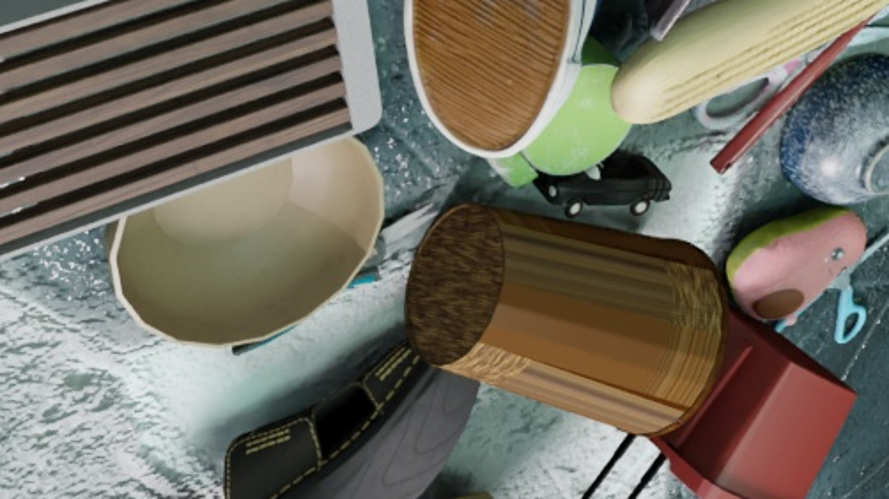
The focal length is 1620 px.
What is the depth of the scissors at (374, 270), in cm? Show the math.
Edge pixels: (245, 353), (437, 201)
True size across the line of sight ≈ 14.6 cm
Size in the image = √((437 - 245)² + (353 - 201)²) = 245 px
Depth = focal length · true size / size in the image = 1620 · 14.6 / 245 = 96.5 cm
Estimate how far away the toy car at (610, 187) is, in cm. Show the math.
Edge pixels: (532, 184), (669, 180)
True size across the line of sight ≈ 8.6 cm
Size in the image = √((669 - 532)² + (184 - 180)²) = 137 px
Depth = focal length · true size / size in the image = 1620 · 8.6 / 137 = 101.7 cm
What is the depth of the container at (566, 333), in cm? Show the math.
Edge pixels: (405, 291), (721, 350)
True size across the line of sight ≈ 20.1 cm
Size in the image = √((721 - 405)² + (350 - 291)²) = 321 px
Depth = focal length · true size / size in the image = 1620 · 20.1 / 321 = 101.4 cm
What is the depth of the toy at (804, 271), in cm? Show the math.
Edge pixels: (741, 308), (850, 210)
True size across the line of sight ≈ 10.5 cm
Size in the image = √((850 - 741)² + (308 - 210)²) = 147 px
Depth = focal length · true size / size in the image = 1620 · 10.5 / 147 = 115.7 cm
